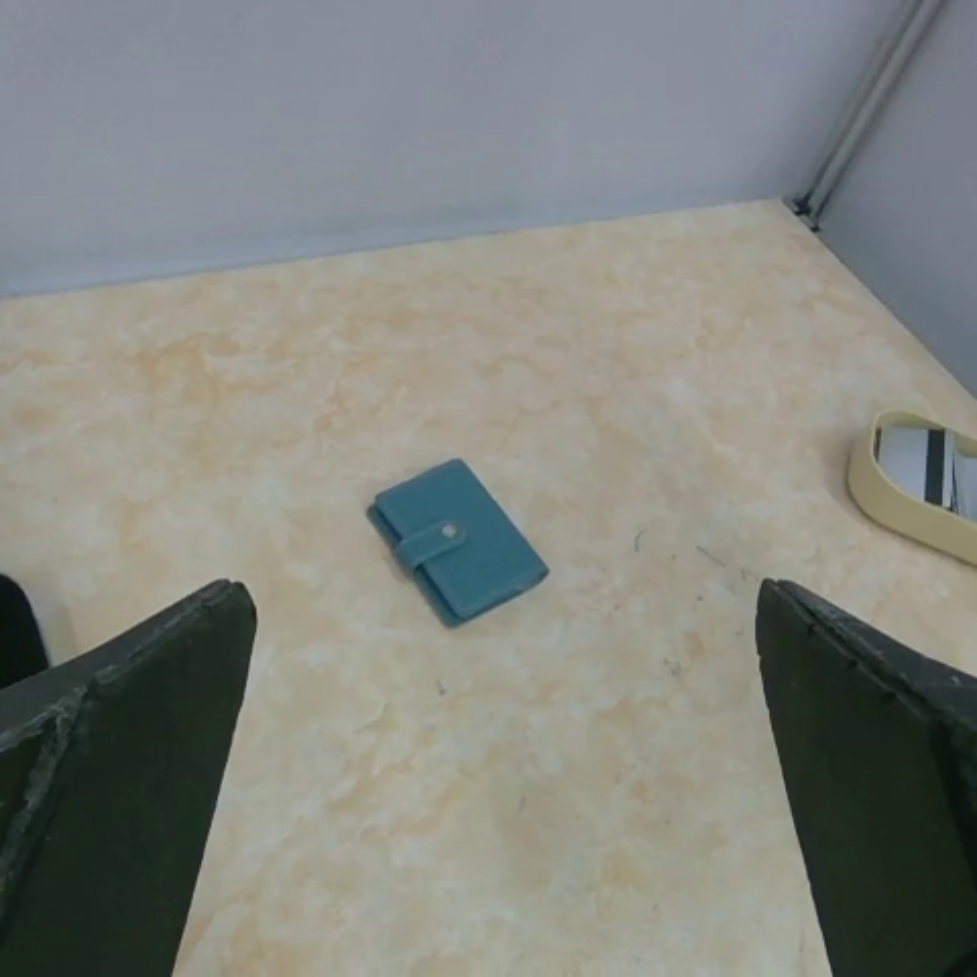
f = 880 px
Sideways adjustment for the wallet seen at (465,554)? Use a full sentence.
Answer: The lateral offset of the wallet seen at (465,554) from the gripper fingertips is 2.3 cm to the left.
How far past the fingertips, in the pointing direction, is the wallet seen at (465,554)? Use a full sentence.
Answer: For the fingertips to be even with the wallet seen at (465,554), the arm must advance 25.1 cm.
